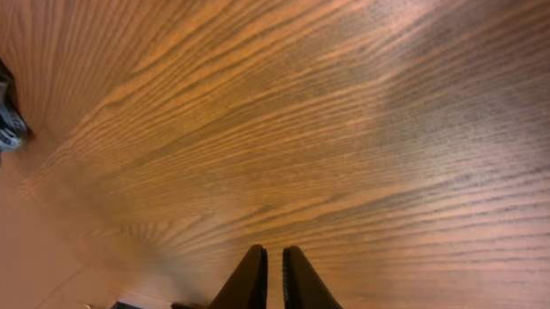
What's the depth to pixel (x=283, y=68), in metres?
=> about 0.184 metres
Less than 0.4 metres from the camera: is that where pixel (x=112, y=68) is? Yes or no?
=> yes
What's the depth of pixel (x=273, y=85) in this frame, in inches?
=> about 7.7 inches
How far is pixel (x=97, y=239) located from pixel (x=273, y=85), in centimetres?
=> about 59.9 centimetres
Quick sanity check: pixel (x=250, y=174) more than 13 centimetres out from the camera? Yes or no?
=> yes
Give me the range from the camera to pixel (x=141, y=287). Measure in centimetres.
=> about 62.7 centimetres
